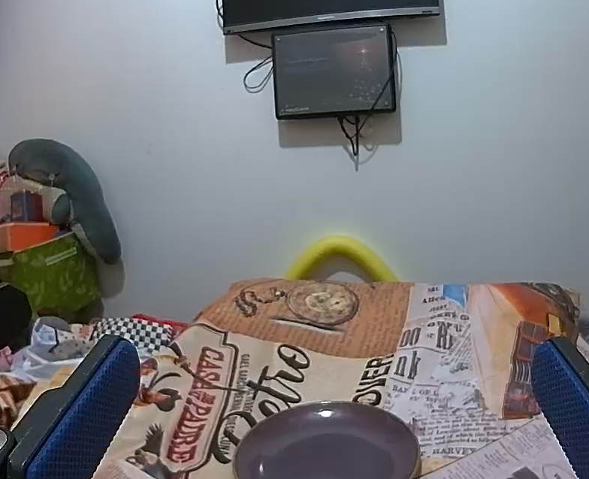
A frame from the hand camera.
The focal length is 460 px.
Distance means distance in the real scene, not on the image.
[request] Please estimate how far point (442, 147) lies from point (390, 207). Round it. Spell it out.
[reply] twenty-six centimetres
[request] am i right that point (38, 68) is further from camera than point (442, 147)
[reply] yes
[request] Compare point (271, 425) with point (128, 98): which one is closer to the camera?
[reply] point (271, 425)
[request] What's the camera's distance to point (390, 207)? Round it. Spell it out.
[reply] one hundred fifty-three centimetres
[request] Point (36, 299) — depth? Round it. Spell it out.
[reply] one hundred forty-eight centimetres
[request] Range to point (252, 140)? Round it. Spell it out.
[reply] one hundred fifty-nine centimetres
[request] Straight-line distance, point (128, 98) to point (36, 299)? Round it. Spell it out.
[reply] eighty-three centimetres
